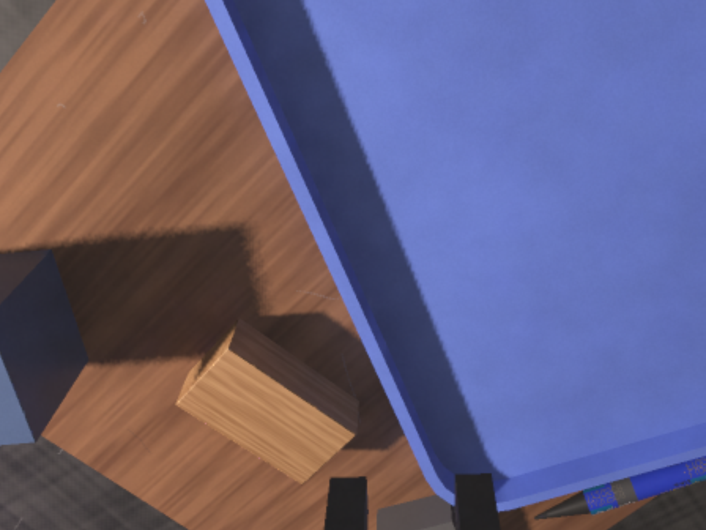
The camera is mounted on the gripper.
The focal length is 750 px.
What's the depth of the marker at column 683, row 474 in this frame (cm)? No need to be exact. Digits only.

31

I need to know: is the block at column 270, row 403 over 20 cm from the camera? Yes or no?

yes

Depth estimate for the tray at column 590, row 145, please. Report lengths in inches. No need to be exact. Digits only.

10

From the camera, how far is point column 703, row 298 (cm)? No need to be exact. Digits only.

28

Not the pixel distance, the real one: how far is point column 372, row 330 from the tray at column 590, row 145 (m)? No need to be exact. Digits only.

0.10

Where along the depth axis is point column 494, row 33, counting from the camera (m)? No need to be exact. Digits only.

0.24

